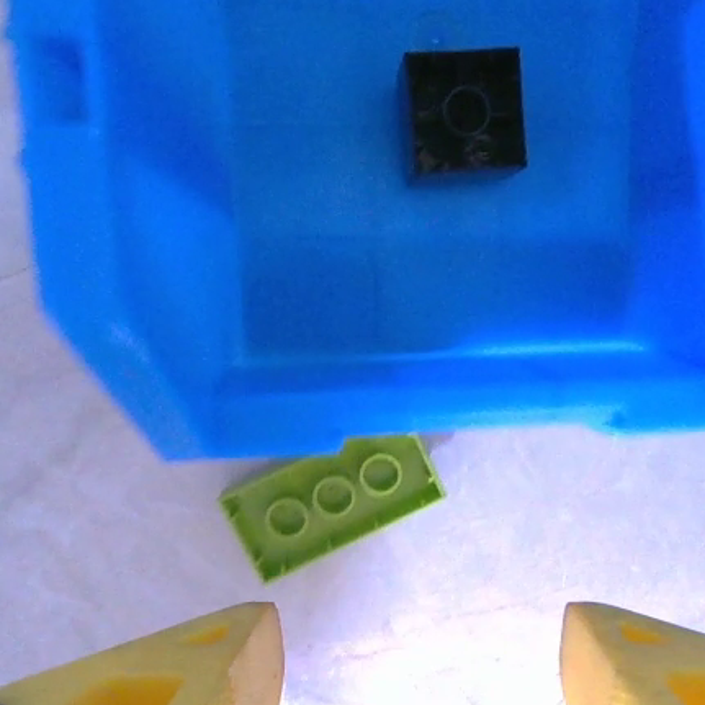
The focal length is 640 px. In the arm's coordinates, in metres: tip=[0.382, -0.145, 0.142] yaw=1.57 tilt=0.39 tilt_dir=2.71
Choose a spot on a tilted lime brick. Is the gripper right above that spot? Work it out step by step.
Tilted lime brick: pixel (331, 504)
Spot straight below the gripper: (357, 471)
Offset right in the picture ≈ -0.008 m
Offset up in the picture ≈ -0.011 m
Picture right, in the arm's axes = (cos(yaw), sin(yaw)) = (cos(1.57), sin(1.57)) = (0.001, 1.000)
Picture up, in the arm's axes = (-sin(yaw), cos(yaw)) = (-1.000, 0.001)
Move = offset right × picture right + offset up × picture up = -0.008 × (0.001, 1.000) + (-0.011) × (-1.000, 0.001) = (0.011, -0.008) m
New position = tip + move = (0.382, -0.145) + (0.011, -0.008) = (0.393, -0.153) m
Distance to move = √(0.011² + (-0.008)²) = 0.014 m
Lined up (within 0.02 m)? 0.014 < 0.02, so yes
